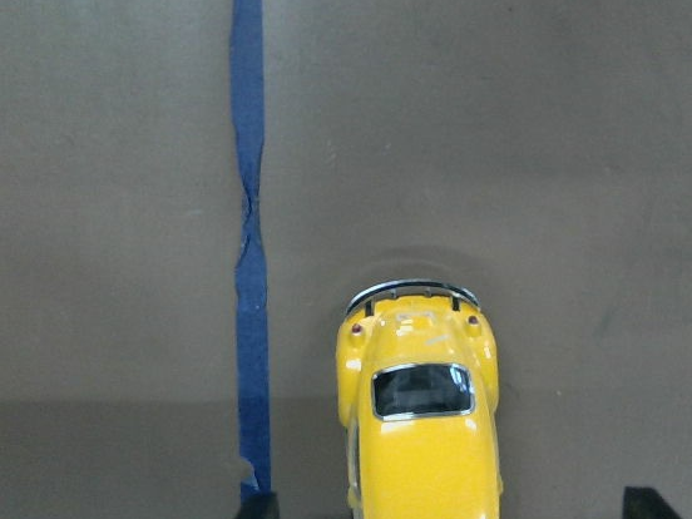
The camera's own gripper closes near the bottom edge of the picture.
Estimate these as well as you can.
(1) Sideways move to line up with the yellow beetle car at (x=424, y=471), please. [meters]
Solution: left by 0.006 metres
(2) What's the gripper-frame vertical offset between the gripper's line and the yellow beetle car at (x=424, y=471)? [meters]
Solution: up by 0.013 metres
